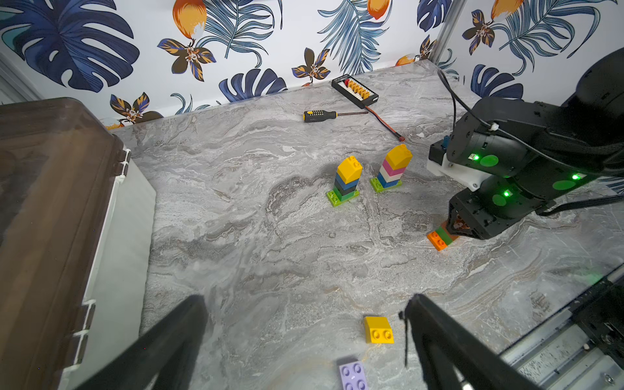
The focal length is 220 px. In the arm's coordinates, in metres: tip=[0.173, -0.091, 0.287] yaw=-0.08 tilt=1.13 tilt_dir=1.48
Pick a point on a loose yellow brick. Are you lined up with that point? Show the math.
Loose yellow brick: at (378, 330)
Where the gripper would land if lowered straight down: (299, 348)
Error right in the picture ≈ 0.110 m
Error up in the picture ≈ 0.019 m
Picture right, in the arm's axes = (cos(yaw), sin(yaw)) = (cos(-0.08), sin(-0.08)) = (0.997, -0.080)
Picture up, in the arm's axes = (-sin(yaw), cos(yaw)) = (0.080, 0.997)
Move = error right * picture right + error up * picture up = 0.110 * (0.997, -0.080) + 0.019 * (0.080, 0.997) = (0.111, 0.010) m
New position = tip + move = (0.173, -0.091) + (0.111, 0.010) = (0.284, -0.081) m
Distance to move = sqrt(0.111^2 + 0.010^2) = 0.111 m
Lined up (within 0.02 m)? 0.111 >= 0.02, so no
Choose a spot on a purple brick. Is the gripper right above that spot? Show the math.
Purple brick: at (352, 374)
Where the gripper would land if lowered straight down: (299, 348)
Error right in the picture ≈ 0.069 m
Error up in the picture ≈ -0.028 m
Picture right, in the arm's axes = (cos(yaw), sin(yaw)) = (cos(-0.08), sin(-0.08)) = (0.997, -0.080)
Picture up, in the arm's axes = (-sin(yaw), cos(yaw)) = (0.080, 0.997)
Move = error right * picture right + error up * picture up = 0.069 * (0.997, -0.080) + (-0.028) * (0.080, 0.997) = (0.067, -0.033) m
New position = tip + move = (0.173, -0.091) + (0.067, -0.033) = (0.240, -0.124) m
Distance to move = sqrt(0.067^2 + (-0.033)^2) = 0.075 m
Lined up (within 0.02 m)? 0.075 >= 0.02, so no
